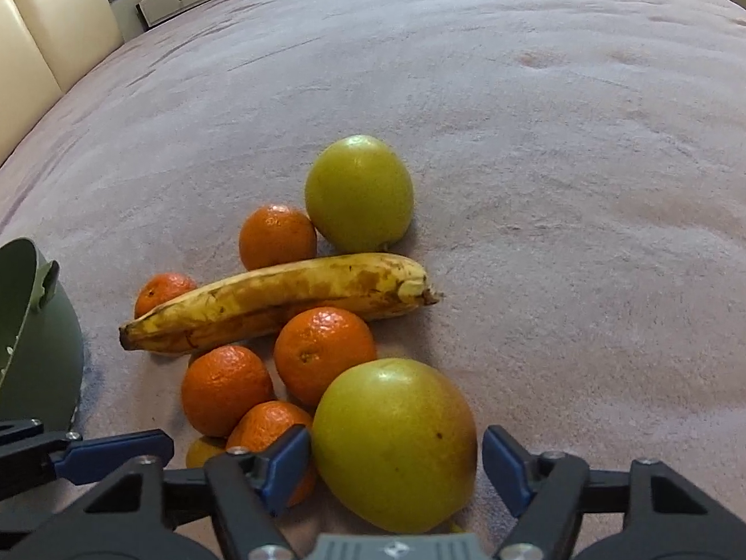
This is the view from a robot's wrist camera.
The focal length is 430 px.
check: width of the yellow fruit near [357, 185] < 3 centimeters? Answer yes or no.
No
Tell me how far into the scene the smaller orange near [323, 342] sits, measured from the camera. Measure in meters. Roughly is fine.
0.18 meters
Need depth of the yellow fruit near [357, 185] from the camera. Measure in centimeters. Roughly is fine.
22 centimeters
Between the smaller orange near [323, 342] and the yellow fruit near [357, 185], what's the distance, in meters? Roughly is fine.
0.09 meters
